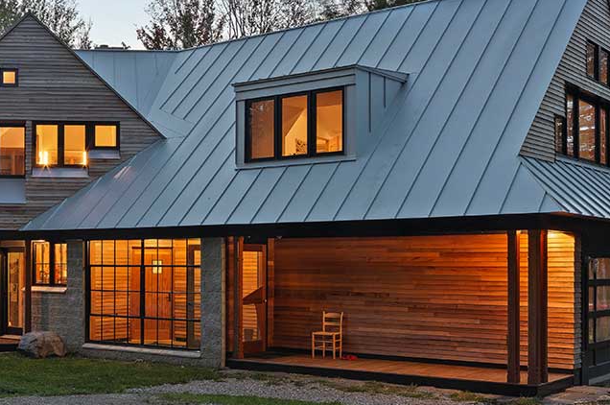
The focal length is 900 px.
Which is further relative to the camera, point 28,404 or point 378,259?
point 378,259

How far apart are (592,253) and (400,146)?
137 inches

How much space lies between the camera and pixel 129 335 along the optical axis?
685 inches

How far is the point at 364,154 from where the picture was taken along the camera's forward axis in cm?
1555

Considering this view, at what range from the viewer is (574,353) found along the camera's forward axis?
14311 millimetres

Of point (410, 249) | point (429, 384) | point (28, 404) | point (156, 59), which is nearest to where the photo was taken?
point (28, 404)

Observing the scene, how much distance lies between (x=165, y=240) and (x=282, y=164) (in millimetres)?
2695

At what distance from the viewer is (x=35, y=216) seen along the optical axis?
61.2 feet

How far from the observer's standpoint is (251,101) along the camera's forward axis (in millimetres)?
16896

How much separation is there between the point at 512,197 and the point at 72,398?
6.70m

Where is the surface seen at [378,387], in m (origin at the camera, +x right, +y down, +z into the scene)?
(1.11, 2.81, 13.89)

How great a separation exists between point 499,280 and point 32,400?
811 cm

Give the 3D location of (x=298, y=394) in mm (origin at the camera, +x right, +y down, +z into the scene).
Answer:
(-96, 2762, 13032)

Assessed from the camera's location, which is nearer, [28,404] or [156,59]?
[28,404]

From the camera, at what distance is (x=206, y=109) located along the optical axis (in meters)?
19.4

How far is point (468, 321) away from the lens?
16024 mm

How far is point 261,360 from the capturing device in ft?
52.1

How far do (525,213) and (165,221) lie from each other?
21.9 feet

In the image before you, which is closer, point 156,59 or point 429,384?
point 429,384

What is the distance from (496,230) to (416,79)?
457 centimetres

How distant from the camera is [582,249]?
45.6 ft

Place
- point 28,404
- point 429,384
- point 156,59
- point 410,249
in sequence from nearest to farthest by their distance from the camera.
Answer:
point 28,404
point 429,384
point 410,249
point 156,59

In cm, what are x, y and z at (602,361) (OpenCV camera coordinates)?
(491, 262, 1528)
